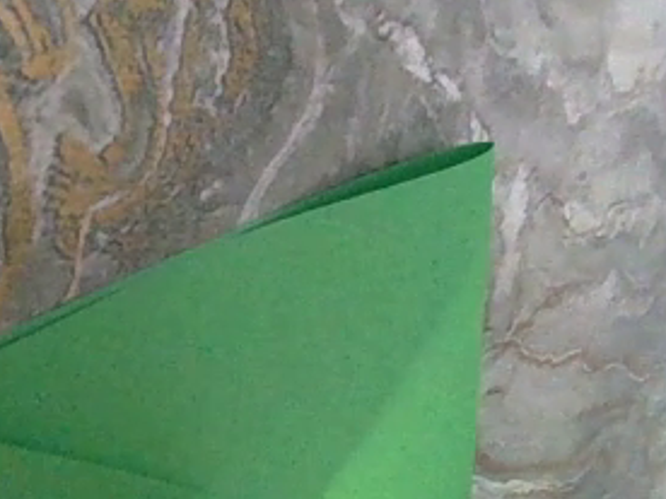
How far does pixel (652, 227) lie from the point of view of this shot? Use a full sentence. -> Along the camera's viewing axis, pixel (652, 227) is 16cm out.
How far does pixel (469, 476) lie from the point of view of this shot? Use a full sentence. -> Along the camera's viewing axis, pixel (469, 476) is 13cm out.
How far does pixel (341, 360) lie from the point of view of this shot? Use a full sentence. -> Along the camera's viewing axis, pixel (341, 360) is 10cm out.
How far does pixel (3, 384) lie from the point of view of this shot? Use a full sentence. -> Along the camera's viewing axis, pixel (3, 384) is 7cm out.
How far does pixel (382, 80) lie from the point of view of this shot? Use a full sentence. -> Along the camera's viewing axis, pixel (382, 80) is 10cm out.
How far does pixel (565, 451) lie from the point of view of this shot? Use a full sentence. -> Along the camera's viewing axis, pixel (565, 451) is 16cm out.
